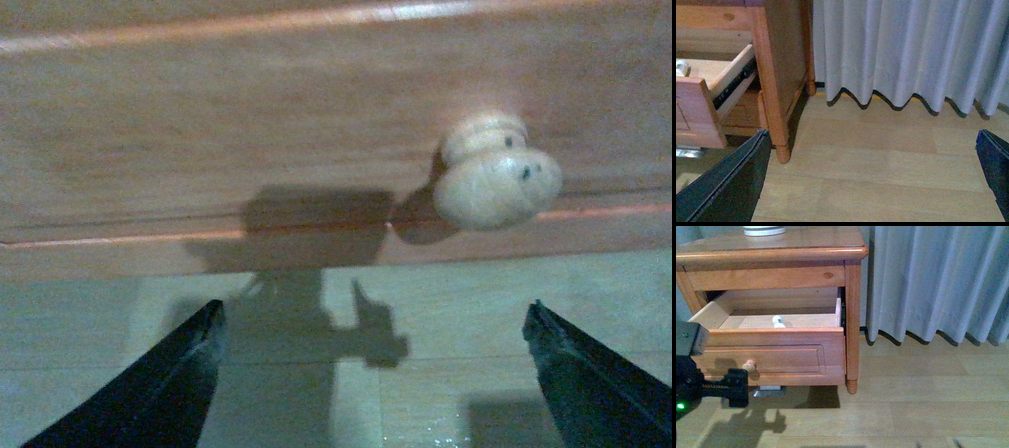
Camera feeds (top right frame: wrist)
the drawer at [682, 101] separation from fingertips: 0.393m
